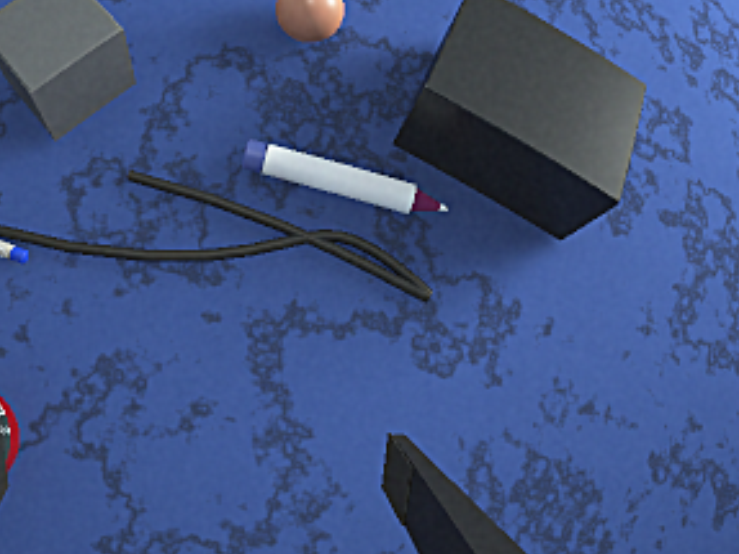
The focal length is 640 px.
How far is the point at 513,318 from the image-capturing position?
352 millimetres

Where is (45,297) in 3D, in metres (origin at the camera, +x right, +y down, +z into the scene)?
(-0.164, 0.012, 0.296)

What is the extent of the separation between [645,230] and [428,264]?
0.500ft

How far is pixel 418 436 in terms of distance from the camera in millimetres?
325

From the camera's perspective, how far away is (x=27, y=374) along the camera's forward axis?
0.937 feet

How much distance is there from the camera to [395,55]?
37.6 centimetres

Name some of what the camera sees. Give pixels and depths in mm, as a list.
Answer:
- box (526,114): 308 mm
- ball (310,9): 330 mm
- block (60,52): 270 mm
- marker (336,179): 331 mm

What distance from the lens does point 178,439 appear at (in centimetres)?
29.7

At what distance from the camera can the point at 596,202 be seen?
0.318 m

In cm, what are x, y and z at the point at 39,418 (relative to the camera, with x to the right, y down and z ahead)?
(-16.0, 7.3, 28.2)

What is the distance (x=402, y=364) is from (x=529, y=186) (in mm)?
114

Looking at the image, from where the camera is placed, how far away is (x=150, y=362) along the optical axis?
302mm

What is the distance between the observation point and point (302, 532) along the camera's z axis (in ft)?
0.987
